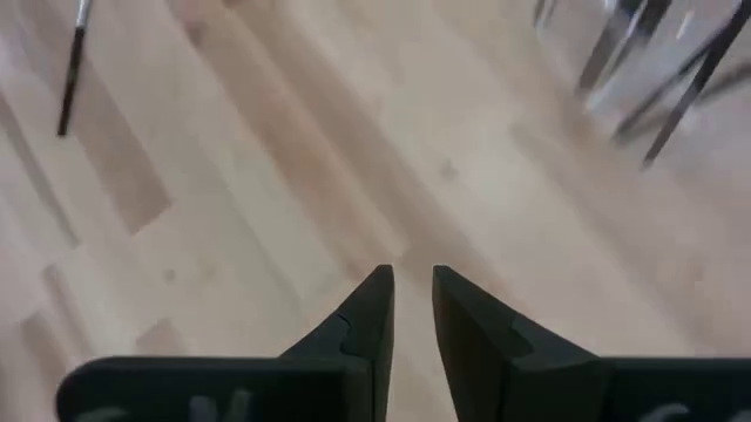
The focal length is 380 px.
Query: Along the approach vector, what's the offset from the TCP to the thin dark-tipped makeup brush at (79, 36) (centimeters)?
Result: 29.2
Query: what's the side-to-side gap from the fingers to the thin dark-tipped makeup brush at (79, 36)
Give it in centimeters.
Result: left by 28.8
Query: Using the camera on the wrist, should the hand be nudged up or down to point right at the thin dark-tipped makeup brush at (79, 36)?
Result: up
